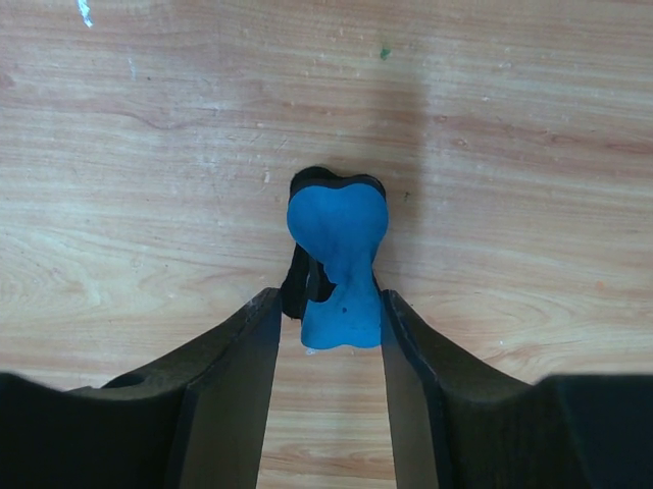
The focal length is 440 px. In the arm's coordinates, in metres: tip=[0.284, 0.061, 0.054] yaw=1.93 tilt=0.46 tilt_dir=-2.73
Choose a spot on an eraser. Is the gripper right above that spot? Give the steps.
Eraser: at (338, 255)
Spot straight below the gripper: (333, 279)
Gap right in the picture ≈ 0.002 m
Gap up in the picture ≈ 0.010 m
Picture right, in the arm's axes = (cos(yaw), sin(yaw)) = (cos(1.93), sin(1.93)) = (-0.352, 0.936)
Picture up, in the arm's axes = (-sin(yaw), cos(yaw)) = (-0.936, -0.352)
Move = gap right * picture right + gap up * picture up = 0.002 * (-0.352, 0.936) + 0.010 * (-0.936, -0.352) = (-0.010, -0.002) m
Target = tip + move = (0.284, 0.061) + (-0.010, -0.002) = (0.274, 0.059) m
Length of the move = sqrt((-0.010)^2 + (-0.002)^2) = 0.010 m
Lined up (within 0.02 m)? 0.010 < 0.02, so yes
